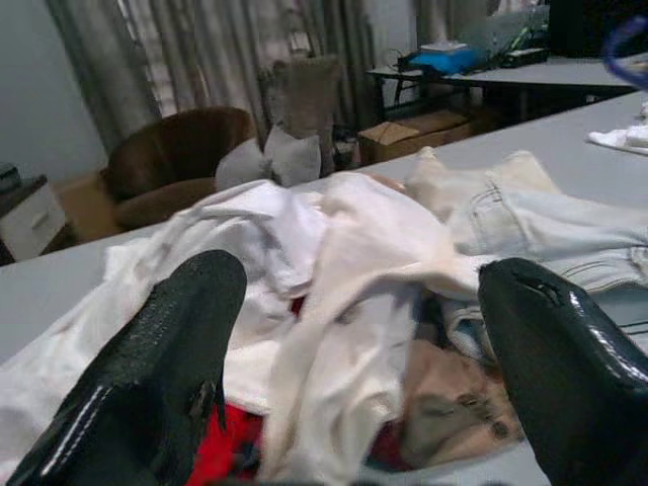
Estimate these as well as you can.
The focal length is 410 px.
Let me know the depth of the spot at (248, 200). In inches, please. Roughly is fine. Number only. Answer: 12
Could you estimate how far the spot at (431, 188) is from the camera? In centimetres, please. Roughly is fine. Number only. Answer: 48
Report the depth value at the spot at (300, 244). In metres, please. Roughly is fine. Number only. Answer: 0.29
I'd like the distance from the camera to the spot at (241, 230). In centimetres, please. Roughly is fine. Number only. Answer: 28
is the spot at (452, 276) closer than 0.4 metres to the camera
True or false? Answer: True
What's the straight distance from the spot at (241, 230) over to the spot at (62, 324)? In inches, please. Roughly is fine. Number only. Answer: 7
